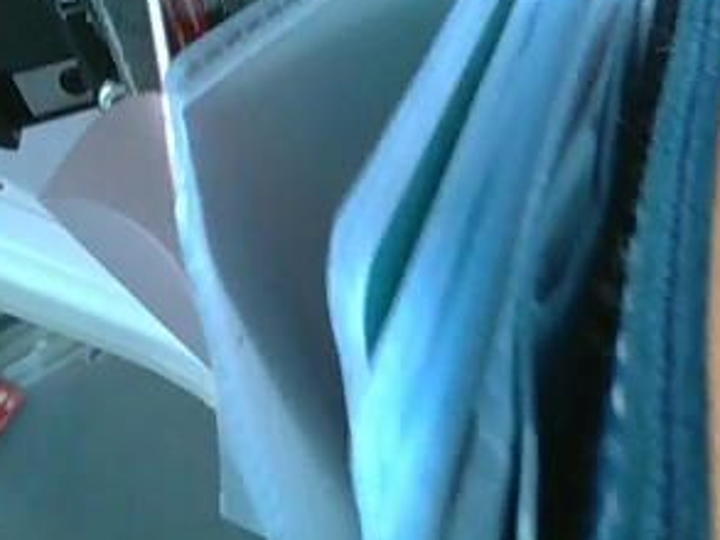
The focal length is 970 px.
Between the spot at pixel [303, 38] and the spot at pixel [28, 420], what's closest to the camera? the spot at pixel [303, 38]
So how far is the spot at pixel [175, 455] from the spot at pixel [55, 104]? Round it. about 23in
Does the spot at pixel [175, 455] or the spot at pixel [242, 65] sit farther from the camera? the spot at pixel [175, 455]
Looking at this photo, what's the depth of the spot at pixel [55, 104]? Round it. about 7in
Say which is nearer to the lens: the spot at pixel [57, 65] or the spot at pixel [47, 406]. the spot at pixel [57, 65]
Can you measure the spot at pixel [303, 38] to the spot at pixel [57, 65]? Round it. about 4in
